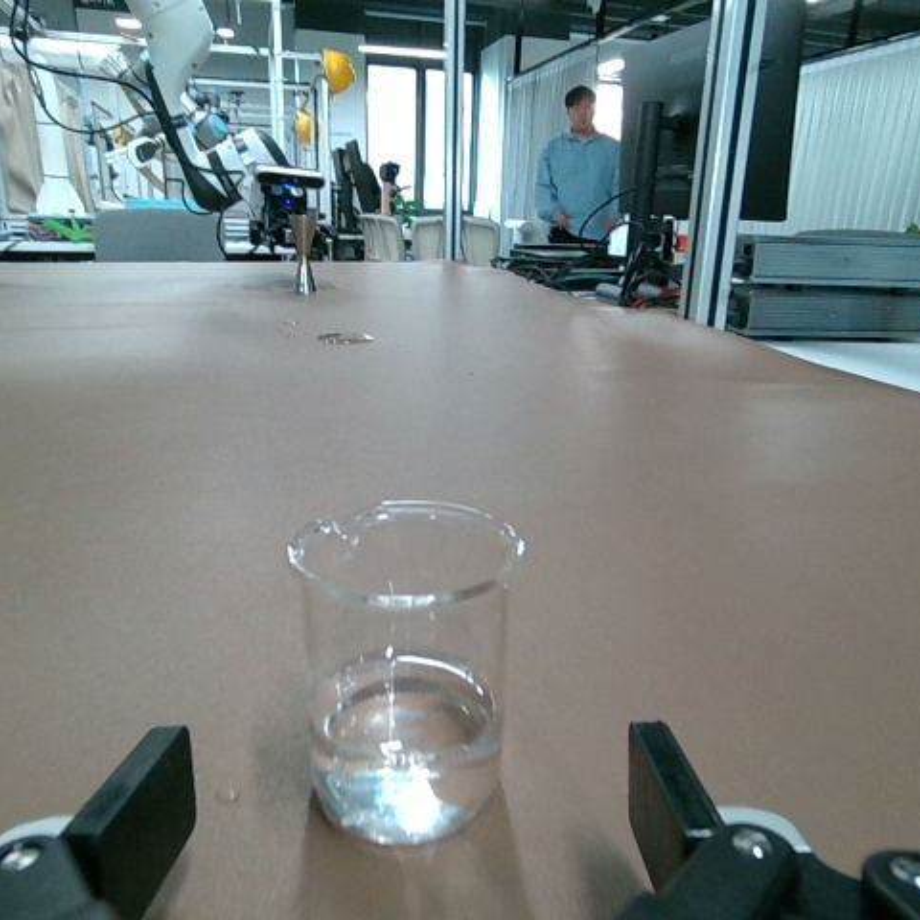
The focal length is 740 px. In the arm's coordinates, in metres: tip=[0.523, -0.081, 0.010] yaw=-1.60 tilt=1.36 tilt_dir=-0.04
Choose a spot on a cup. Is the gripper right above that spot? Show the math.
Cup: pixel (405, 579)
Going straight down, the gripper lands at: (413, 732)
Error right in the image ≈ -0.004 m
Error up in the image ≈ 0.023 m
Image right, in the arm's axes = (cos(yaw), sin(yaw)) = (cos(-1.60), sin(-1.60)) = (-0.029, -1.000)
Image up, in the arm's axes = (-sin(yaw), cos(yaw)) = (1.000, -0.029)
Move = error right * image right + error up * image up = -0.004 * (-0.029, -1.000) + 0.023 * (1.000, -0.029) = (0.023, 0.003) m
Target = tip + move = (0.523, -0.081) + (0.023, 0.003) = (0.546, -0.078) m
Length of the move = sqrt(0.023^2 + 0.003^2) = 0.023 m
Lined up (within 0.02 m)? 0.023 >= 0.02, so no
